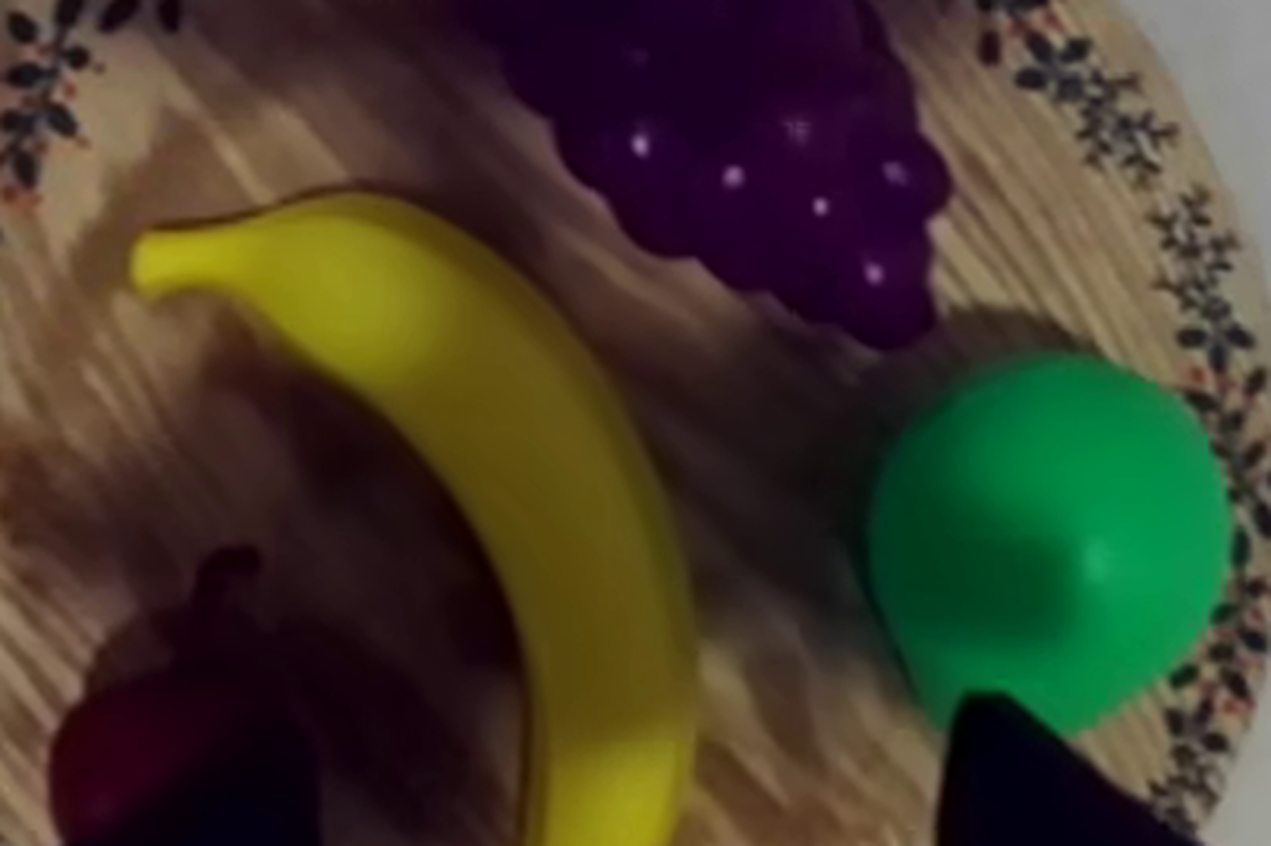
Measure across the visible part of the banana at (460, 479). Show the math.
Actual span ≈ 12.1 cm
Endpoints: (293, 205), (672, 824)
Span in the image = √((672 - 293)² + (824 - 205)²) = 726 px
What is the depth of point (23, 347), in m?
0.196
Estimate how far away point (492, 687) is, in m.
0.226
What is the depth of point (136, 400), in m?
0.204
